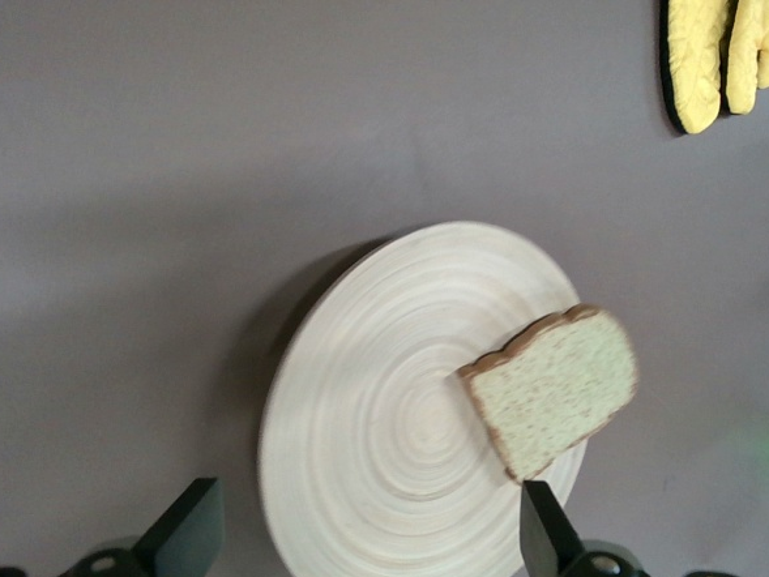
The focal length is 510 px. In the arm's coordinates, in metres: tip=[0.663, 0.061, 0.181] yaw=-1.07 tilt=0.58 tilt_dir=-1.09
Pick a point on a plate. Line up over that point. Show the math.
Plate: at (389, 496)
Going straight down, the gripper lands at: (226, 395)
Error right in the picture ≈ 0.114 m
Error up in the picture ≈ -0.094 m
Picture right, in the arm's axes = (cos(yaw), sin(yaw)) = (cos(-1.07), sin(-1.07)) = (0.480, -0.877)
Picture up, in the arm's axes = (-sin(yaw), cos(yaw)) = (0.877, 0.480)
Move = error right × picture right + error up × picture up = 0.114 × (0.480, -0.877) + (-0.094) × (0.877, 0.480) = (-0.028, -0.145) m
Target = tip + move = (0.663, 0.061) + (-0.028, -0.145) = (0.635, -0.084) m
Length of the move = √((-0.028)² + (-0.145)²) = 0.148 m
Lined up already (within 0.02 m)? 0.148 ≥ 0.02, so no
